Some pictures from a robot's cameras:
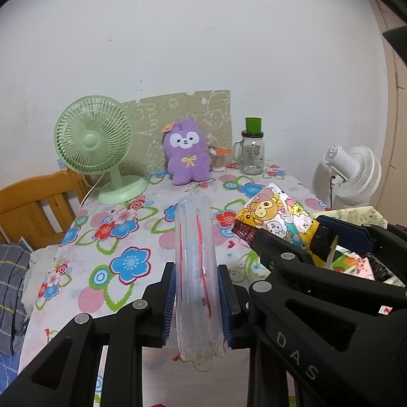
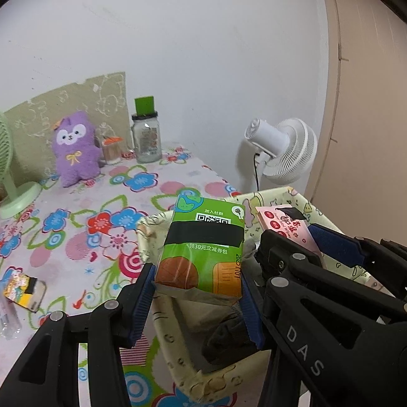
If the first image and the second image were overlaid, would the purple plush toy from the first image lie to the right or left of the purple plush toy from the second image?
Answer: right
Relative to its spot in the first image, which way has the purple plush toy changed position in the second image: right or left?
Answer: left
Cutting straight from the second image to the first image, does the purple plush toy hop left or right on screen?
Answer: right
